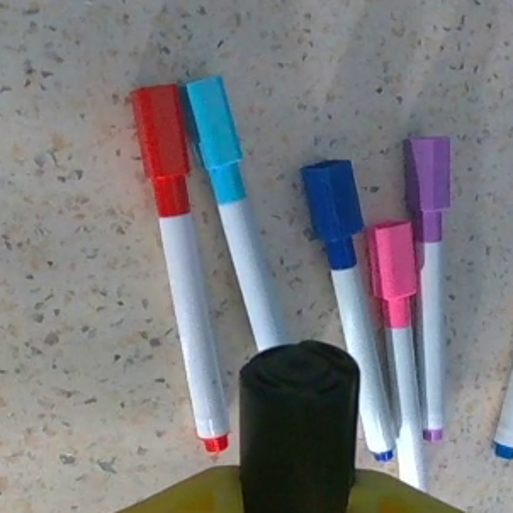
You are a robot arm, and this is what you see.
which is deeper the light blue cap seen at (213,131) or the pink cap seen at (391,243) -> the pink cap
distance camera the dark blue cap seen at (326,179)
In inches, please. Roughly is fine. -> 8in
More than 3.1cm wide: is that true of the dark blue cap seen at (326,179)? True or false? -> false
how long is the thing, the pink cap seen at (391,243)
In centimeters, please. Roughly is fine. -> 4cm
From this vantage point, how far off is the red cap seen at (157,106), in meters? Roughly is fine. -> 0.17m
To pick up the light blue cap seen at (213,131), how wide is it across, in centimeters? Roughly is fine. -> 1cm
